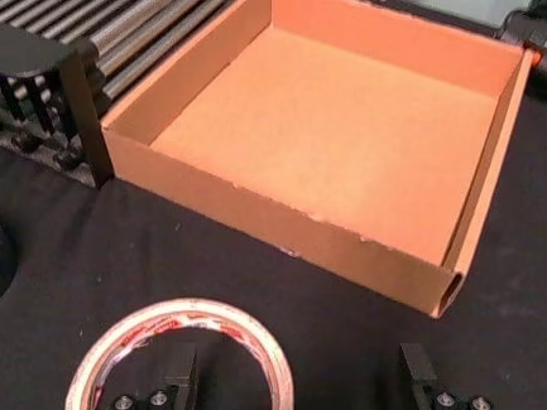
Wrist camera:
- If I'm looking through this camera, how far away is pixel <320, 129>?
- 32.9 cm
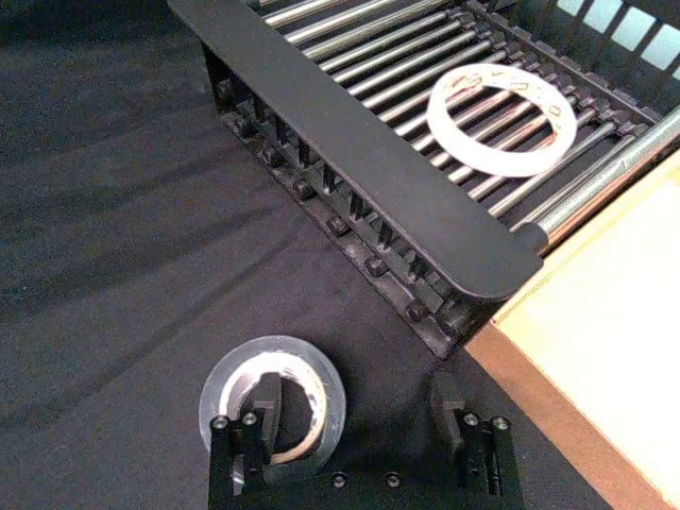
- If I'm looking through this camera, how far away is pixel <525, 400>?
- 18.9 cm
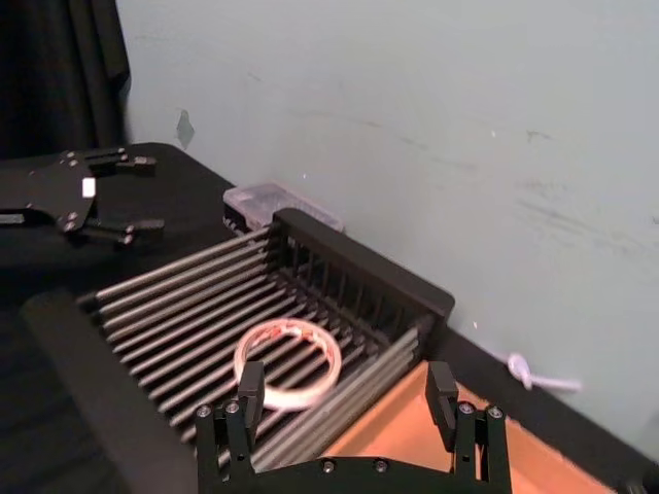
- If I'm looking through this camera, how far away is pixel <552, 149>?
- 33.1 cm
